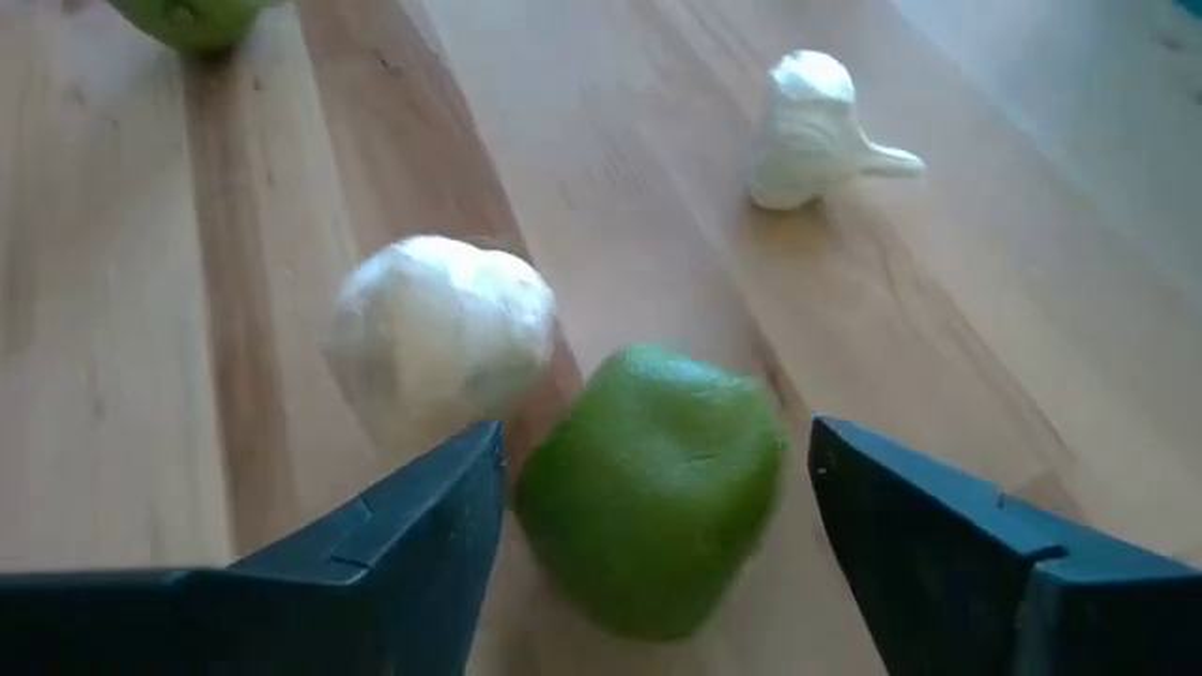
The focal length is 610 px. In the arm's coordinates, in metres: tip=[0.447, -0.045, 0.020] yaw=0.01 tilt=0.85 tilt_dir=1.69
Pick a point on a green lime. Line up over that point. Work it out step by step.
Green lime: at (645, 498)
Going straight down, the gripper lands at: (671, 442)
Gap right in the image ~ -0.004 m
Gap up in the image ~ -0.012 m
Image right, in the arm's axes = (cos(yaw), sin(yaw)) = (cos(0.01), sin(0.01)) = (1.000, 0.010)
Image up, in the arm's axes = (-sin(yaw), cos(yaw)) = (-0.010, 1.000)
Move = gap right * image right + gap up * image up = -0.004 * (1.000, 0.010) + (-0.012) * (-0.010, 1.000) = (-0.004, -0.012) m
New position = tip + move = (0.447, -0.045) + (-0.004, -0.012) = (0.443, -0.057) m
Length of the move = sqrt((-0.004)**2 + (-0.012)**2) = 0.013 m
Already lined up (within 0.02 m)? 0.013 < 0.02, so yes
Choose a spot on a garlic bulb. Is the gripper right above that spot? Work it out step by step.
Garlic bulb: at (812, 147)
Going straight down, the gripper lands at: (671, 442)
Gap right in the image ~ 0.035 m
Gap up in the image ~ 0.069 m
Image right, in the arm's axes = (cos(yaw), sin(yaw)) = (cos(0.01), sin(0.01)) = (1.000, 0.010)
Image up, in the arm's axes = (-sin(yaw), cos(yaw)) = (-0.010, 1.000)
Move = gap right * image right + gap up * image up = 0.035 * (1.000, 0.010) + 0.069 * (-0.010, 1.000) = (0.034, 0.069) m
New position = tip + move = (0.447, -0.045) + (0.034, 0.069) = (0.481, 0.024) m
Length of the move = sqrt(0.034**2 + 0.069**2) = 0.077 m
Lined up (within 0.02 m)? 0.077 >= 0.02, so no
